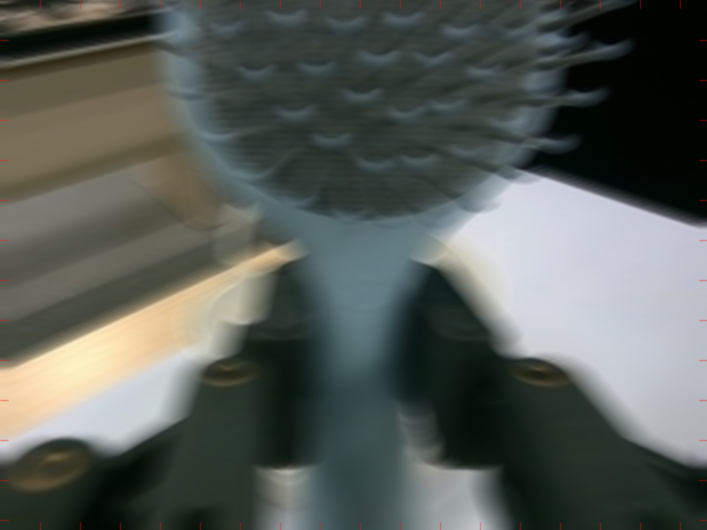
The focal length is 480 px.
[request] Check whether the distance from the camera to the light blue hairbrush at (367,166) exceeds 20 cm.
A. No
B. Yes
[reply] A
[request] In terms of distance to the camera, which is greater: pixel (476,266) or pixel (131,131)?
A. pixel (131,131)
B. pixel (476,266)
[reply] A
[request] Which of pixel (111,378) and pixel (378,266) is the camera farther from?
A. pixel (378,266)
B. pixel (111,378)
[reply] B
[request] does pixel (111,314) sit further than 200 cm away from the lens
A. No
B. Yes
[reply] A
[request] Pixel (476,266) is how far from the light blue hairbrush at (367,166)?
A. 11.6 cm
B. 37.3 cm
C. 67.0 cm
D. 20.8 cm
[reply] D
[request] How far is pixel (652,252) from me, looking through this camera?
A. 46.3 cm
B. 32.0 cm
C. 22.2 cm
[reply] A
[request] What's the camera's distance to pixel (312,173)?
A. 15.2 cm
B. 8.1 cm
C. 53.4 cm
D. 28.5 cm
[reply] B
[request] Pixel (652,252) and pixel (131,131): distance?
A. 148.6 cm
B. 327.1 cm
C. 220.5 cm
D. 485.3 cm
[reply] A
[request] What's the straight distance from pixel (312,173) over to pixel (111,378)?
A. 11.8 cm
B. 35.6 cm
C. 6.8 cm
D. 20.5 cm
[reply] B
